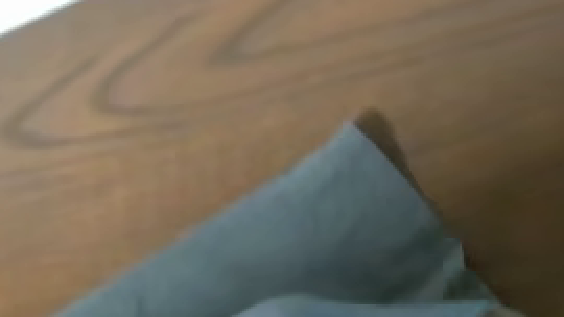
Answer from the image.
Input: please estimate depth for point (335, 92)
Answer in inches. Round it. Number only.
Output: 16
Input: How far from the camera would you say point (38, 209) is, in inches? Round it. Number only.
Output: 19
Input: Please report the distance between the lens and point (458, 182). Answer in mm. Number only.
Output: 351
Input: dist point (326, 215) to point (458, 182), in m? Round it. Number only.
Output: 0.07
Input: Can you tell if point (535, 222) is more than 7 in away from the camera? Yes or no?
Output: Yes
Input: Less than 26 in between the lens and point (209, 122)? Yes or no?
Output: Yes
